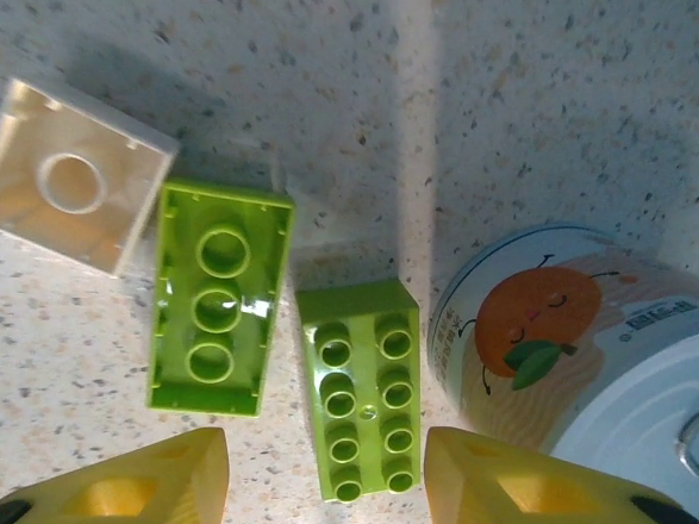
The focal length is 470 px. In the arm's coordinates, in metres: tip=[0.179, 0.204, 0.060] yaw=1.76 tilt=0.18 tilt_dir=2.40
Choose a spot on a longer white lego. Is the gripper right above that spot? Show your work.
Longer white lego: at (75, 172)
Spot straight below the gripper: (308, 367)
Offset right in the image ~ -0.048 m
Offset up in the image ~ 0.052 m
Image right, in the arm's axes = (cos(yaw), sin(yaw)) = (cos(1.76), sin(1.76)) = (-0.188, 0.982)
Image up, in the arm's axes = (-sin(yaw), cos(yaw)) = (-0.982, -0.188)
Move = offset right * image right + offset up * image up = -0.048 * (-0.188, 0.982) + 0.052 * (-0.982, -0.188) = (-0.042, -0.057) m
Target = tip + move = (0.179, 0.204) + (-0.042, -0.057) = (0.137, 0.147) m
Distance to move = sqrt((-0.042)**2 + (-0.057)**2) = 0.071 m
Lined up (within 0.02 m)? 0.071 >= 0.02, so no
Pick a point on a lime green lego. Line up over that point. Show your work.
Lime green lego: at (359, 328)
Spot straight below the gripper: (308, 367)
Offset right in the image ~ 0.014 m
Offset up in the image ~ 0.010 m
Image right, in the arm's axes = (cos(yaw), sin(yaw)) = (cos(1.76), sin(1.76)) = (-0.188, 0.982)
Image up, in the arm's axes = (-sin(yaw), cos(yaw)) = (-0.982, -0.188)
Move = offset right * image right + offset up * image up = 0.014 * (-0.188, 0.982) + 0.010 * (-0.982, -0.188) = (-0.012, 0.012) m
Target = tip + move = (0.179, 0.204) + (-0.012, 0.012) = (0.167, 0.216) m
Distance to move = sqrt((-0.012)**2 + 0.012**2) = 0.017 m
Lined up before moving (within 0.02 m)? 0.017 < 0.02, so yes
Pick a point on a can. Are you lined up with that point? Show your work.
Can: at (565, 332)
Spot straight below the gripper: (308, 367)
Offset right in the image ~ 0.053 m
Offset up in the image ~ 0.018 m
Image right, in the arm's axes = (cos(yaw), sin(yaw)) = (cos(1.76), sin(1.76)) = (-0.188, 0.982)
Image up, in the arm's axes = (-sin(yaw), cos(yaw)) = (-0.982, -0.188)
Move = offset right * image right + offset up * image up = 0.053 * (-0.188, 0.982) + 0.018 * (-0.982, -0.188) = (-0.028, 0.049) m
Target = tip + move = (0.179, 0.204) + (-0.028, 0.049) = (0.151, 0.253) m
Distance to move = sqrt((-0.028)**2 + 0.049**2) = 0.056 m
Lined up (within 0.02 m)? 0.056 >= 0.02, so no
